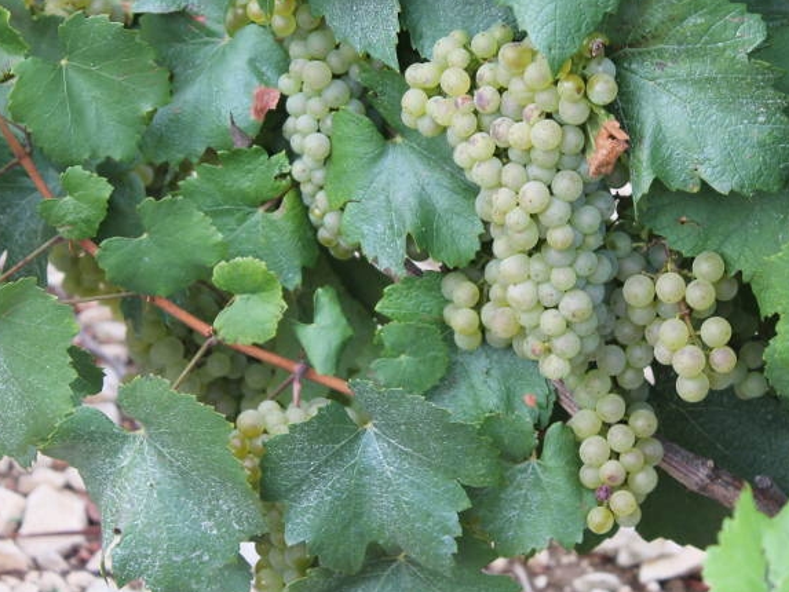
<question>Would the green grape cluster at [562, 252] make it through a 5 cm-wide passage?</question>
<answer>No.</answer>
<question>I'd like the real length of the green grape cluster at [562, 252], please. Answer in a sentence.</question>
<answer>I make the green grape cluster at [562, 252] about 20.3 cm.</answer>
